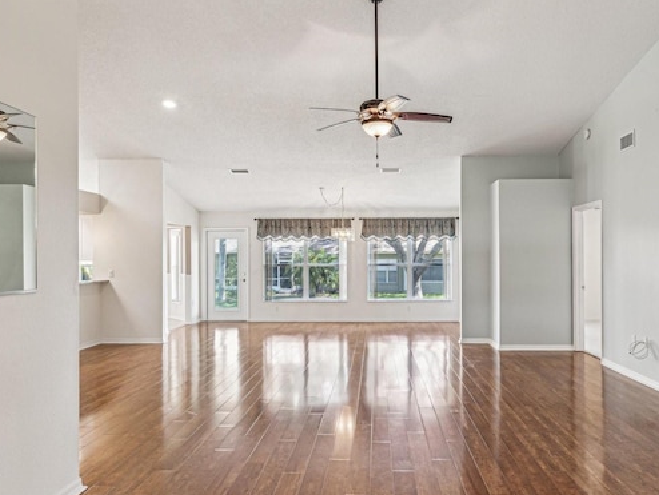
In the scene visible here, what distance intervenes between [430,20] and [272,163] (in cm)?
367

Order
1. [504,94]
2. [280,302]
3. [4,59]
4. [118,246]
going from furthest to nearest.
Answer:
[280,302] > [118,246] > [504,94] > [4,59]

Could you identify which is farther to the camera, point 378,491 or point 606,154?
point 606,154

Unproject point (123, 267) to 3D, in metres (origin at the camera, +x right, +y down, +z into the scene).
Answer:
(-3.07, 0.30, 7.10)

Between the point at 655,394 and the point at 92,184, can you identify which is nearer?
the point at 655,394

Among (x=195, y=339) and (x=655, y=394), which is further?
(x=195, y=339)

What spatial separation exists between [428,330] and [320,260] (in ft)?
8.97

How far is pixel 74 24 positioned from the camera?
268cm

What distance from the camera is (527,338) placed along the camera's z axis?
6106 mm

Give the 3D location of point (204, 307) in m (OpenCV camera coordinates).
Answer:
(-2.53, 1.23, 9.58)

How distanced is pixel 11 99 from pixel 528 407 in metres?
4.09

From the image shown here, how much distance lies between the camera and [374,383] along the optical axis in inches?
182

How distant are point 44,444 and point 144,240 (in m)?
4.96

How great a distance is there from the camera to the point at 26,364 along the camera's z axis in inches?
90.7

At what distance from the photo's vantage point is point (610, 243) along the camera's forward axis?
203 inches

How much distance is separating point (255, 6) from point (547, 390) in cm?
437

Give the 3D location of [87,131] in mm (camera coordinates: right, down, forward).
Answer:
(-3089, -1493, 6097)

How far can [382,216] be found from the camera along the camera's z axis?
919 centimetres

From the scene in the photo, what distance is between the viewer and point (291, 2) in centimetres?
375

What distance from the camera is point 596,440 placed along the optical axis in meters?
3.05

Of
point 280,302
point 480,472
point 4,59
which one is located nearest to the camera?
point 4,59

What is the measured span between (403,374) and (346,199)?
4.52 m

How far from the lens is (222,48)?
4350 mm
